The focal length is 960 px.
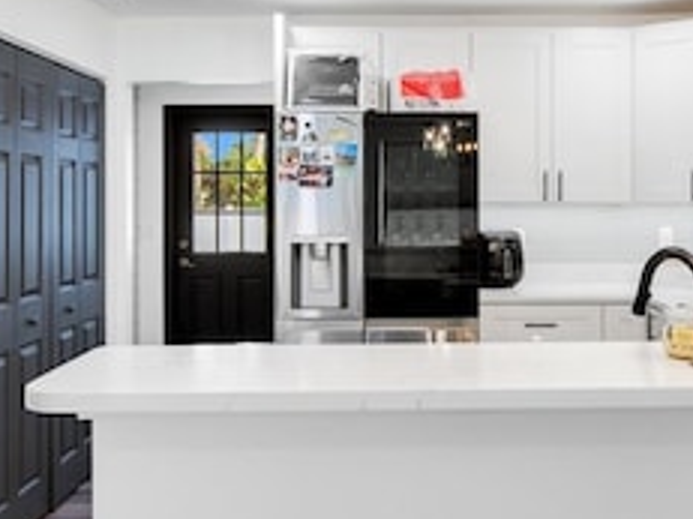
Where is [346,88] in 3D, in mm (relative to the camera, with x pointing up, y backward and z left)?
(841, -4664, -7)

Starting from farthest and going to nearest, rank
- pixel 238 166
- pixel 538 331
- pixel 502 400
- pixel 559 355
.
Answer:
pixel 238 166 → pixel 538 331 → pixel 559 355 → pixel 502 400

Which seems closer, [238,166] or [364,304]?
[364,304]

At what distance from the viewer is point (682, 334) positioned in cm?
184

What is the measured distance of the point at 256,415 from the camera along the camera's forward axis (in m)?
1.77

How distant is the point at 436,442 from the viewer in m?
1.77

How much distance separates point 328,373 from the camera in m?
1.74

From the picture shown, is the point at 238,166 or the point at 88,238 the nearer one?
the point at 88,238

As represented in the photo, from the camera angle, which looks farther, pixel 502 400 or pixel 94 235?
pixel 94 235

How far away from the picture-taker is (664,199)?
4.77m

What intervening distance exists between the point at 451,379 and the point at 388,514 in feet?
0.94

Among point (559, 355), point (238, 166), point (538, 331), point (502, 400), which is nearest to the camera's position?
point (502, 400)

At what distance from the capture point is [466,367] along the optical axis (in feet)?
5.91

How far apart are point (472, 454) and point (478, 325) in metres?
2.99

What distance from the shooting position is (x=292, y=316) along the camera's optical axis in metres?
4.76

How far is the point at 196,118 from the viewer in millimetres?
5720

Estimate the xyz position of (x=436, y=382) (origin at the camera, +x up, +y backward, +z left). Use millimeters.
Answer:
(-208, -1655, -157)

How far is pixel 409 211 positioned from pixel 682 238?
157cm

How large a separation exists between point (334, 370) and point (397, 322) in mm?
2977

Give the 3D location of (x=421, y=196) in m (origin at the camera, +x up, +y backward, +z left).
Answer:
(0.32, -4.71, -0.38)

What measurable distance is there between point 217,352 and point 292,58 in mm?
2980

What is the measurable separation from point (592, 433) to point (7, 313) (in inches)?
109

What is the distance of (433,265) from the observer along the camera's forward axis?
187 inches
